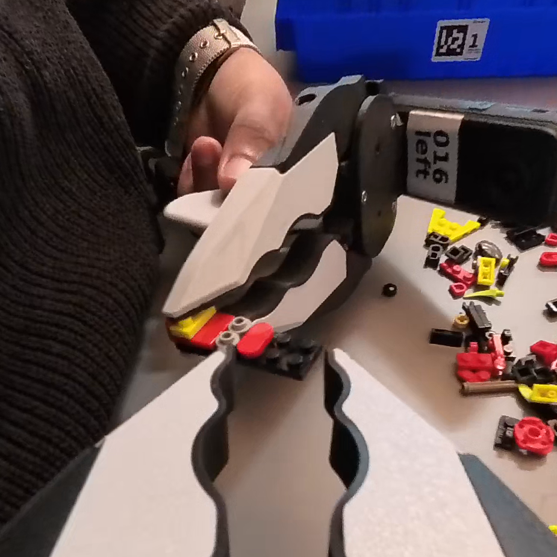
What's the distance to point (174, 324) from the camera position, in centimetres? The depth is 16.4 centimetres.
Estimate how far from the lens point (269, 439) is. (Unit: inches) Somewhere near 8.5 inches.
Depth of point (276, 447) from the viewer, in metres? 0.214 metres from the camera.
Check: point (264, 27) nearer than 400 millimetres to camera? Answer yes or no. no
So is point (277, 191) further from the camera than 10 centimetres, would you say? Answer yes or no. yes
